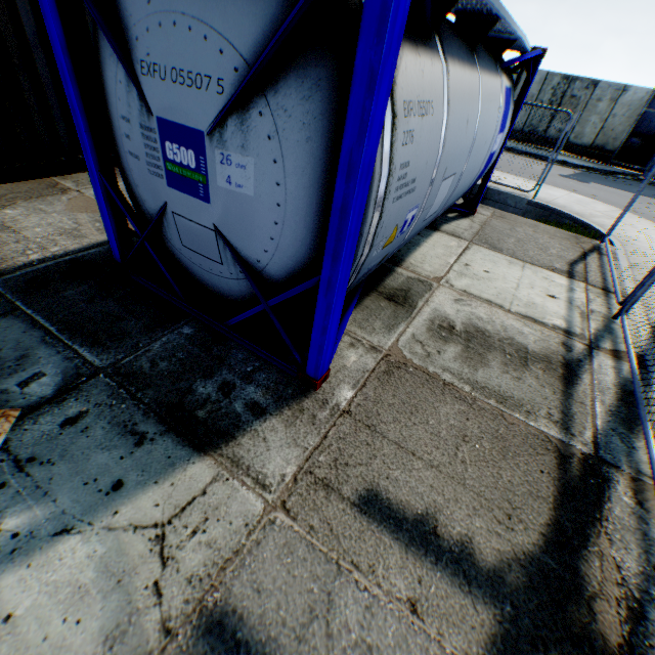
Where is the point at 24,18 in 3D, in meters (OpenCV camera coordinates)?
(-4.39, -4.46, 4.74)

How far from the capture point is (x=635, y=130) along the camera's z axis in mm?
16938

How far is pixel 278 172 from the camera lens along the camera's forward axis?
7.23 feet

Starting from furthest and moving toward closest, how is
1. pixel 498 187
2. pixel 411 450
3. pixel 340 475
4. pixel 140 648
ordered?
pixel 498 187 → pixel 411 450 → pixel 340 475 → pixel 140 648

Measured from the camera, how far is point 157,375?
2.89m

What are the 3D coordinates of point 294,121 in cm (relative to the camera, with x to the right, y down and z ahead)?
(-20, -127, 202)

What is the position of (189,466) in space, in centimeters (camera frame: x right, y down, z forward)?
(-98, 99, 233)

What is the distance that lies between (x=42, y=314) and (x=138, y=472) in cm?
213

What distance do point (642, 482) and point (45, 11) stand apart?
20.2 feet

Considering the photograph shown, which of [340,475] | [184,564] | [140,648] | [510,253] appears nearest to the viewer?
[140,648]

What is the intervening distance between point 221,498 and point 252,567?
46cm

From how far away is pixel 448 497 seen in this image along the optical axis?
2.44m

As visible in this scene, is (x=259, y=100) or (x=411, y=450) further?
(x=411, y=450)

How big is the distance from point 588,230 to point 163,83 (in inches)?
403

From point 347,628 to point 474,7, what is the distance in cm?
540

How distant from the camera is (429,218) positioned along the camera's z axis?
4336 millimetres

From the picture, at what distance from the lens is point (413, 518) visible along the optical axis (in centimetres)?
229

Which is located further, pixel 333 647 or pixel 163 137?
pixel 163 137

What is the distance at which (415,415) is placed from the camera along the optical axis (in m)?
2.98

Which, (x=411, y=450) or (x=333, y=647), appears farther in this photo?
(x=411, y=450)

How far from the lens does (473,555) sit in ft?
7.11

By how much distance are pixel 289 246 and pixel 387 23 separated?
1.41m

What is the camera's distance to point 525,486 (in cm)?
260
